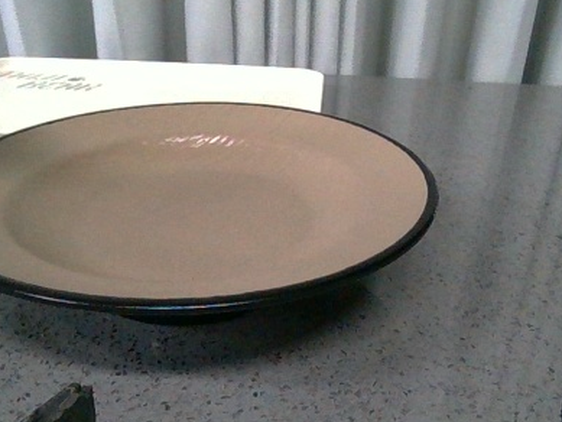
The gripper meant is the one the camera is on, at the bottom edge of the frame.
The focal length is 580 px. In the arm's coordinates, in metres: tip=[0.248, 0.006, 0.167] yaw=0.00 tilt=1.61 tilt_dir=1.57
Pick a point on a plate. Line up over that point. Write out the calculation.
Plate: pixel (192, 208)
Spot straight below the gripper: below the picture
Offset right in the picture ≈ -0.049 m
Offset up in the picture ≈ 0.199 m
Picture right, in the arm's axes = (cos(yaw), sin(yaw)) = (cos(0.00), sin(0.00)) = (1.000, 0.000)
Picture up, in the arm's axes = (-sin(yaw), cos(yaw)) = (0.000, 1.000)
Move = offset right × picture right + offset up × picture up = -0.049 × (1.000, 0.000) + 0.199 × (0.000, 1.000) = (-0.049, 0.199) m
New position = tip + move = (0.248, 0.006) + (-0.049, 0.199) = (0.199, 0.205) m
Length of the move = √((-0.049)² + 0.199²) = 0.205 m
Already lined up (within 0.02 m)? 0.205 ≥ 0.02, so no
